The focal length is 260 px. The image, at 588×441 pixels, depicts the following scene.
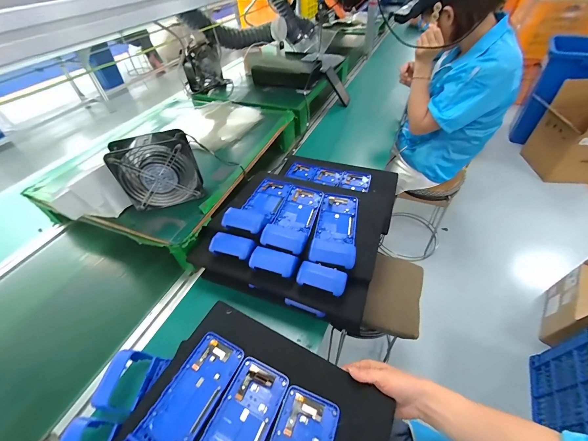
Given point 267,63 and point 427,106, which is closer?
point 427,106

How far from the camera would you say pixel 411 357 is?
4.946 ft

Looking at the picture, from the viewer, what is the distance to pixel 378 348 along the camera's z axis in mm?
1157

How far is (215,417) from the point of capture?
0.378 metres

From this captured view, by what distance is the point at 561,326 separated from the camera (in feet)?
3.313

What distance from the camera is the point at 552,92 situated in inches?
69.68

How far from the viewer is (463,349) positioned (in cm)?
139.3

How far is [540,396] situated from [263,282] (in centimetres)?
121.6

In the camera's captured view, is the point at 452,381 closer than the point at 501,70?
No

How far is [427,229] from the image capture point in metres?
1.684

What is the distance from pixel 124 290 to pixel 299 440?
0.489m

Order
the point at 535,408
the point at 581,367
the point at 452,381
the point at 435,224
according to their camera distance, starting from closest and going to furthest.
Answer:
the point at 581,367
the point at 535,408
the point at 452,381
the point at 435,224

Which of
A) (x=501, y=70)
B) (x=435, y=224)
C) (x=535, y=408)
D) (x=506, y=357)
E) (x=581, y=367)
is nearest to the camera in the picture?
(x=501, y=70)

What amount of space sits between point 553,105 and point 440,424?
2.277 m

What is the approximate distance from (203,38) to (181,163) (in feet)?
2.492

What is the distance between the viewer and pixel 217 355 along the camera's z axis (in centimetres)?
43.7

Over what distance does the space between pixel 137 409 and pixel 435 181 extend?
1200mm

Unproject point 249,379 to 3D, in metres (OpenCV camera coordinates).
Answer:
(-0.070, 0.252, 0.409)

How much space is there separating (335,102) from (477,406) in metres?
1.099

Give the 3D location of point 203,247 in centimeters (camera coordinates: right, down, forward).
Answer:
(-18.0, 5.4, 51.6)

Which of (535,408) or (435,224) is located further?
(435,224)

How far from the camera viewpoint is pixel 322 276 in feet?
1.420

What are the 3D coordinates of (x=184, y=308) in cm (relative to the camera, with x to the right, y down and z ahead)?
(-22.6, 18.2, 53.3)
